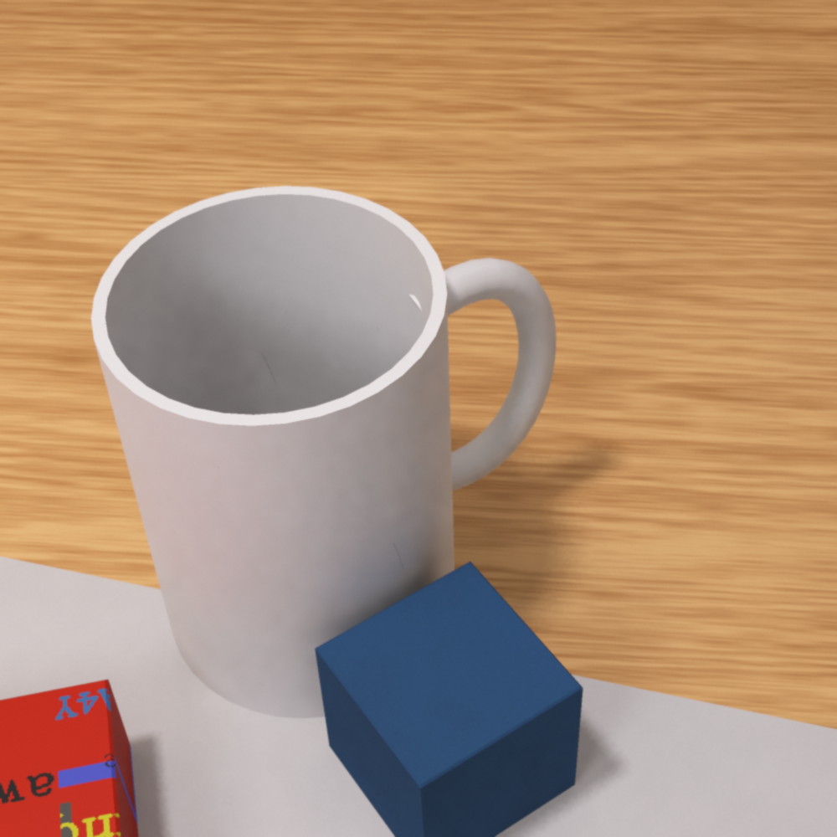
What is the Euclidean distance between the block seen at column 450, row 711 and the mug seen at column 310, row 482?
Roughly 6.1 cm.
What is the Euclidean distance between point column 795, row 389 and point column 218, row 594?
Roughly 20.2 cm.
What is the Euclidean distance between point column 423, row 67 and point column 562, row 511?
Roughly 23.2 cm.
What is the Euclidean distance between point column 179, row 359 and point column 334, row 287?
Roughly 4.3 cm.
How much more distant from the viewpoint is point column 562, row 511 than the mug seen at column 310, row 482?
Roughly 11.0 cm.
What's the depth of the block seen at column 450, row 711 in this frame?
Roughly 33.0 cm.
